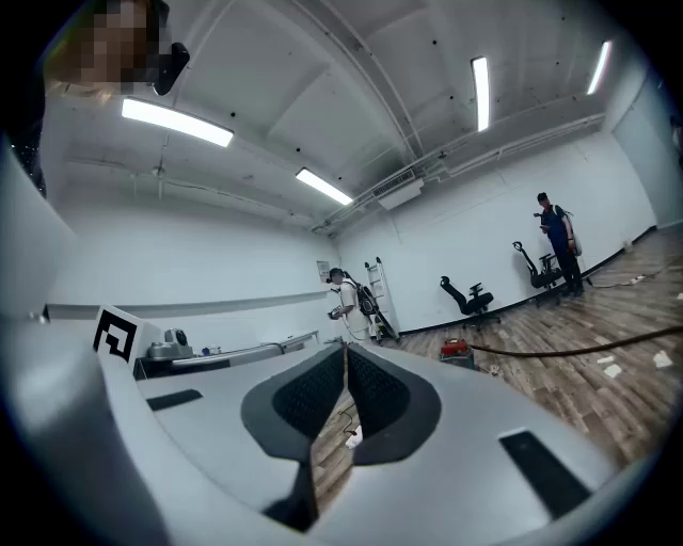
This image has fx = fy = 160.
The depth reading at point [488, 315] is 2.49 meters.
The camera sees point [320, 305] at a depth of 3.73 meters.
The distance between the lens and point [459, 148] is 2.28 meters.
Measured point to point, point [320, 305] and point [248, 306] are 1.68 meters apart.
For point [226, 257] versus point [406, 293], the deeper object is point [406, 293].
